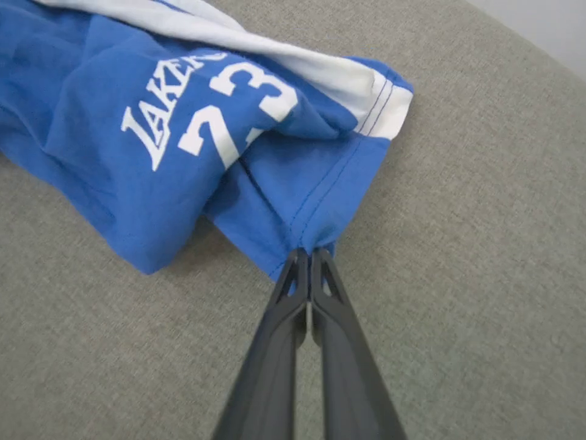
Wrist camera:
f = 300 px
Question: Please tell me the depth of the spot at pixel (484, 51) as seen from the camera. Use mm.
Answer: 216

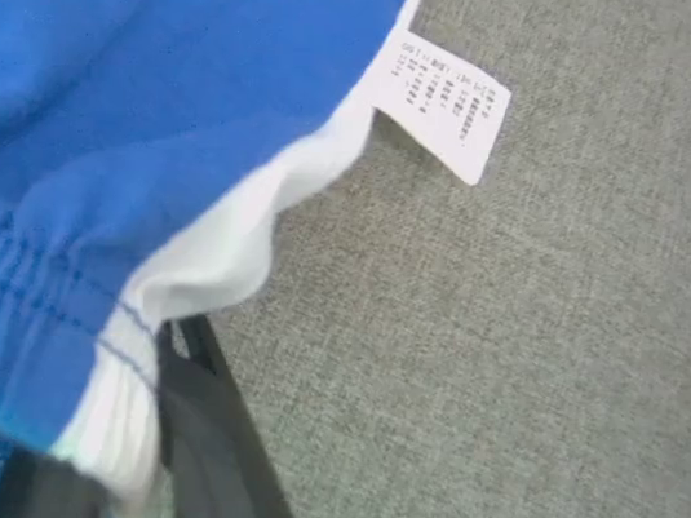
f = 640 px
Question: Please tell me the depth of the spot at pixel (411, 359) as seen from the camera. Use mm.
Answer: 133

